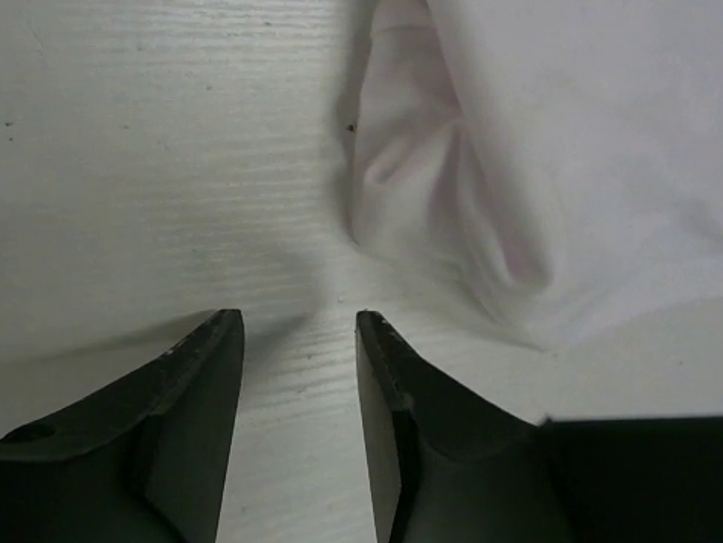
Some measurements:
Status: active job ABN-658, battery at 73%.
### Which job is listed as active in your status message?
The active job is ABN-658.

### Less than 12 cm from the camera: is that where the rumpled white lobe at (x=425, y=175) is? Answer yes or no.
No.

### Of the spot at (x=353, y=211) and the spot at (x=58, y=366), which one is farther from the camera?
The spot at (x=353, y=211).

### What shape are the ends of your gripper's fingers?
They taper to narrow, blunt tips.

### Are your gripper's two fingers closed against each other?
No, they are apart.

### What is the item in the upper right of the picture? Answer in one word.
Cloth

